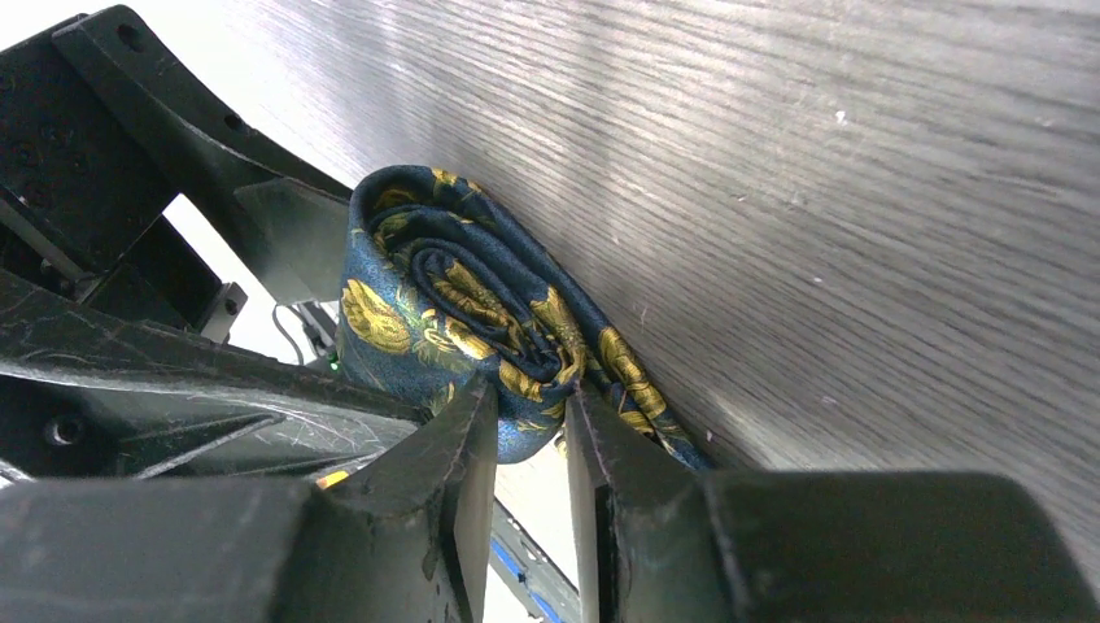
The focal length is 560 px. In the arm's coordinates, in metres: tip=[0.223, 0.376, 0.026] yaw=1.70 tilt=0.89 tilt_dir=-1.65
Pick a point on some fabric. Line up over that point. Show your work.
Fabric: pixel (463, 304)
Going straight down, the gripper lands at: (582, 355)
Error right in the picture ≈ -0.014 m
Error up in the picture ≈ 0.024 m
Picture right, in the arm's axes = (cos(yaw), sin(yaw)) = (cos(1.70), sin(1.70)) = (-0.129, 0.992)
Picture up, in the arm's axes = (-sin(yaw), cos(yaw)) = (-0.992, -0.129)
Move = error right × picture right + error up × picture up = -0.014 × (-0.129, 0.992) + 0.024 × (-0.992, -0.129) = (-0.022, -0.017) m
Goal = tip + move = (0.223, 0.376) + (-0.022, -0.017) = (0.201, 0.359) m
Distance to move = √((-0.022)² + (-0.017)²) = 0.028 m
Lined up before moving (within 0.02 m)? 0.028 ≥ 0.02, so no
